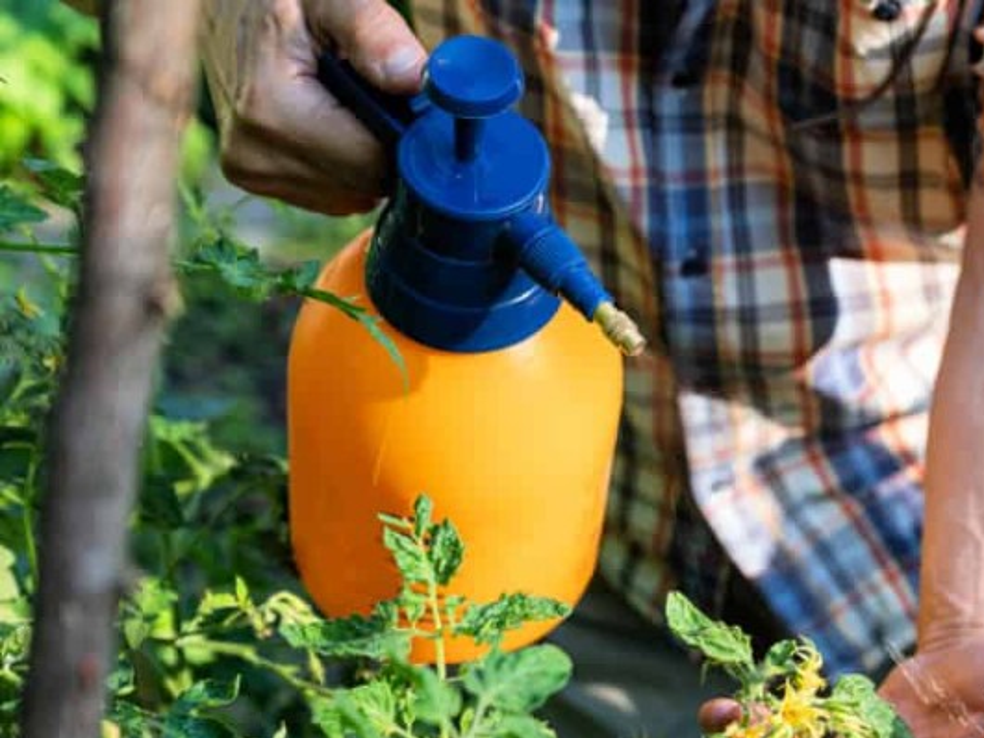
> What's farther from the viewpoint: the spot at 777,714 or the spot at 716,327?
the spot at 716,327
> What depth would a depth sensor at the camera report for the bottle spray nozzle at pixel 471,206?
approx. 154 cm
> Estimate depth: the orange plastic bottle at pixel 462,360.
approx. 159 cm
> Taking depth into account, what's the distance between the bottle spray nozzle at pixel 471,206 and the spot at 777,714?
approx. 30 cm
